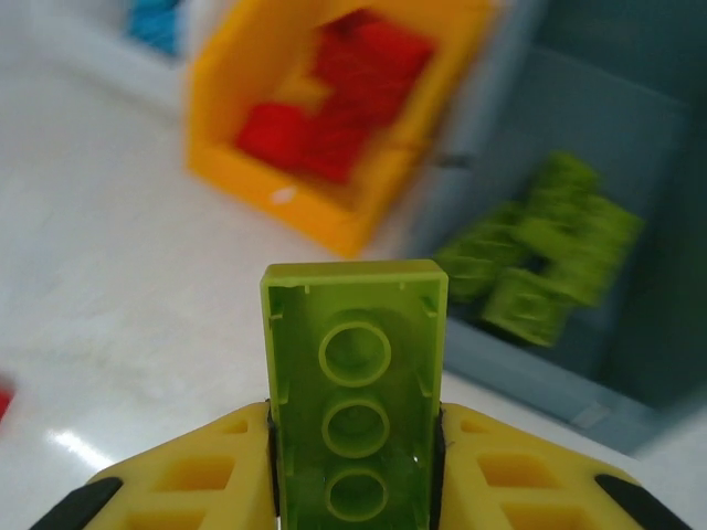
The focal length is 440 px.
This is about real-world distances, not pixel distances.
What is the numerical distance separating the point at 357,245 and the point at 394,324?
0.547ft

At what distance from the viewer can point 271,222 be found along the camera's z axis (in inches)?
11.31

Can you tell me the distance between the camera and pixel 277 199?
25.0 cm

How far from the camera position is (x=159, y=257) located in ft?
0.932

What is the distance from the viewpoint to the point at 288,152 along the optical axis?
0.848 ft

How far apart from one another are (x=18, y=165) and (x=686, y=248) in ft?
1.373

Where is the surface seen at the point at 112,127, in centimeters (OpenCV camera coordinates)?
(-16.4, -9.7, 29.9)

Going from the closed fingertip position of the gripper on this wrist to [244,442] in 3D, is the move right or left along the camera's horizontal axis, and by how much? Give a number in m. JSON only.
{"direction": "left", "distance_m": 0.019}

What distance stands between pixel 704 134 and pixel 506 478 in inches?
11.53

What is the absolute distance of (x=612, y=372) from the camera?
248 millimetres

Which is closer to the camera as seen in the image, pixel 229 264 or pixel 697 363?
pixel 697 363

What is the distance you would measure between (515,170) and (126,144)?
10.44 inches

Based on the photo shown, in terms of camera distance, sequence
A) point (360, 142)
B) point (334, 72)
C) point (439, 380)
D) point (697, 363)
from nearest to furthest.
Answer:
point (439, 380) < point (697, 363) < point (334, 72) < point (360, 142)

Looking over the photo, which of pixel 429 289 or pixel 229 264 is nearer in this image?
pixel 429 289

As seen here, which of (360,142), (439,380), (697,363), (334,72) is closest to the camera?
(439,380)

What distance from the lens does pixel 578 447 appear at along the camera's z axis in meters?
0.262

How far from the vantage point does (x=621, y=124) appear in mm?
293

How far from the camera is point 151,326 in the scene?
10.89 inches

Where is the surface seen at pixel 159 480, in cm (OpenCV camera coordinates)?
(-2.8, 3.1, 6.3)

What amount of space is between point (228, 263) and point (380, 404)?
222mm

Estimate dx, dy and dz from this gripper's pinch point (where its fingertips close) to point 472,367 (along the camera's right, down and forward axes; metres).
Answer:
(0.062, 0.016, 0.128)

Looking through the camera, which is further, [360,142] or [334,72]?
[360,142]

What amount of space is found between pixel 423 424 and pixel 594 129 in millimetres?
287

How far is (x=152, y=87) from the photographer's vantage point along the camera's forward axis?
26.7 centimetres

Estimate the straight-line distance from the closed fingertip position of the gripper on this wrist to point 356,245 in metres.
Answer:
0.159

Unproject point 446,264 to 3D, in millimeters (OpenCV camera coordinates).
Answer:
(58, -1, 257)

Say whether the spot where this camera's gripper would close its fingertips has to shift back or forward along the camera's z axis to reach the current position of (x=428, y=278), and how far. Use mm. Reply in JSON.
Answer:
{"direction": "back", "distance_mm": 18}
